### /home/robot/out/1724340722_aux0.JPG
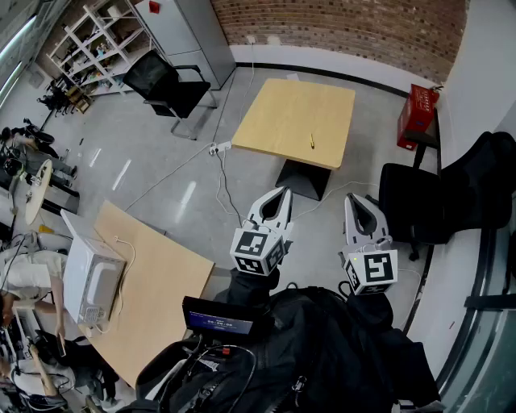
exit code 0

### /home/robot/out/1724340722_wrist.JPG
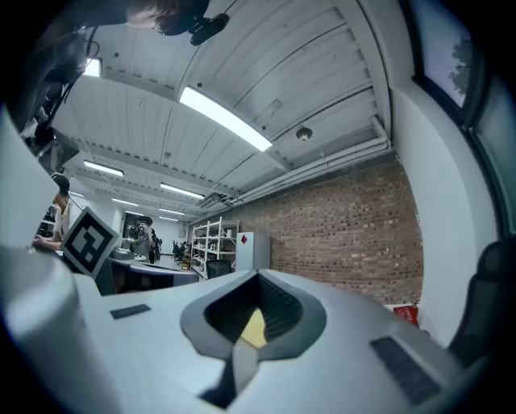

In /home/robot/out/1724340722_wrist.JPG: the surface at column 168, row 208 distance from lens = 15 feet.
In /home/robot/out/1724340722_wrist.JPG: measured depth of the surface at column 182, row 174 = 8 feet.
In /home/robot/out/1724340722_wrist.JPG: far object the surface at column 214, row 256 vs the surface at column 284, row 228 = The surface at column 214, row 256.
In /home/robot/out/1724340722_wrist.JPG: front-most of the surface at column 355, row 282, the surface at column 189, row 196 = The surface at column 355, row 282.
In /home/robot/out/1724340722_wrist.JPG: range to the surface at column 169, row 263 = 14 feet.
